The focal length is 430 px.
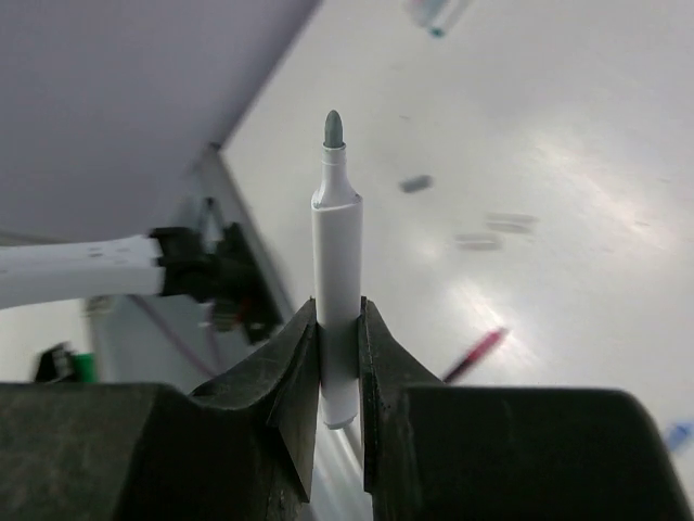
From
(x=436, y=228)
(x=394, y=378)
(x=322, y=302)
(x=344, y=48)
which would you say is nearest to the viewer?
(x=394, y=378)

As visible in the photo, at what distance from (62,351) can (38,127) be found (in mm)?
725

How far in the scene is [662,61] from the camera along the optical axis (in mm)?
343

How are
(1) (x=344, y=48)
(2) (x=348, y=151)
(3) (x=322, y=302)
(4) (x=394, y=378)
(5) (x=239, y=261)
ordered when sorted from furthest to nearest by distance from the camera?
(5) (x=239, y=261), (1) (x=344, y=48), (2) (x=348, y=151), (3) (x=322, y=302), (4) (x=394, y=378)

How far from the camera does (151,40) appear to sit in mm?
615

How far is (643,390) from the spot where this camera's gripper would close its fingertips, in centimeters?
29.1

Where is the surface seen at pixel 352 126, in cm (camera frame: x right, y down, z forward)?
(-0.3, -17.3, 55.9)

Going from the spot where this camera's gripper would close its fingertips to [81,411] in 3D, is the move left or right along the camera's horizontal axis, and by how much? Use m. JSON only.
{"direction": "left", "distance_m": 0.016}

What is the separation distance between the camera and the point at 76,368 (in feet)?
3.615

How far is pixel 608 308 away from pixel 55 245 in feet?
1.843

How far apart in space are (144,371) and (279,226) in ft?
1.456

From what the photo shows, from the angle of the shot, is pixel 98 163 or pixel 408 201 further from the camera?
pixel 98 163

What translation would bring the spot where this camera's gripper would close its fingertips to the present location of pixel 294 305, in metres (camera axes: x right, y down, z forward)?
(-0.077, 0.045, 0.430)

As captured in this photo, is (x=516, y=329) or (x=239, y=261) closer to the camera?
(x=516, y=329)

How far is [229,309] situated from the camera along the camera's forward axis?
0.639 metres

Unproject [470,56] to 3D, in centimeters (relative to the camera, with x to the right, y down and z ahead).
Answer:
(12.5, -21.9, 46.1)

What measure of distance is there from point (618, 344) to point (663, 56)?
23.6 centimetres

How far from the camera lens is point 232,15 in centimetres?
64.2

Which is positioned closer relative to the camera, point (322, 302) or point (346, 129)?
point (322, 302)

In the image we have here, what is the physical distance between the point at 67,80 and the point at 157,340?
1.499 ft

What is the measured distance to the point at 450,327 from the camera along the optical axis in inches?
16.79

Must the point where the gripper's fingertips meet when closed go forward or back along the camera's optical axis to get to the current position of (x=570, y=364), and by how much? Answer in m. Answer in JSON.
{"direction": "forward", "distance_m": 0.203}

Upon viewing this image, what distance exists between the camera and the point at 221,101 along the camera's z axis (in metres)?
0.735

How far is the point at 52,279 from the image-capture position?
1.498 feet

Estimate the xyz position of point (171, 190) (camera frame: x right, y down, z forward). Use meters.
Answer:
(-0.354, -0.131, 0.819)

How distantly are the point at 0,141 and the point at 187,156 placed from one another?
0.267m

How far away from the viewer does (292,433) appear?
80mm
